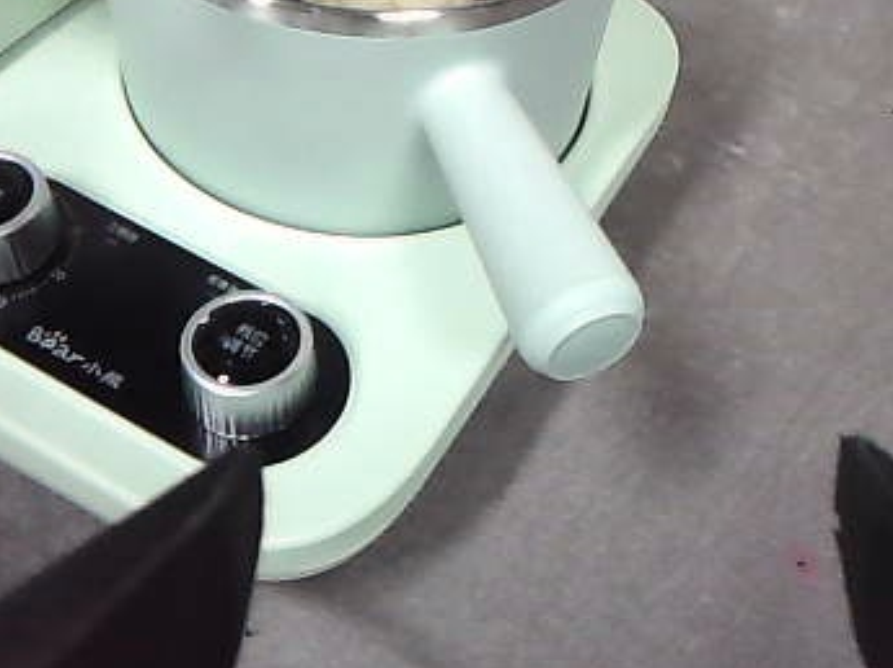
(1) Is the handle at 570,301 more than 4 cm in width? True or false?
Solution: False.
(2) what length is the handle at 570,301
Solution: Maybe 8.6 cm.
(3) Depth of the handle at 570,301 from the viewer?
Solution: Around 26.0 cm.
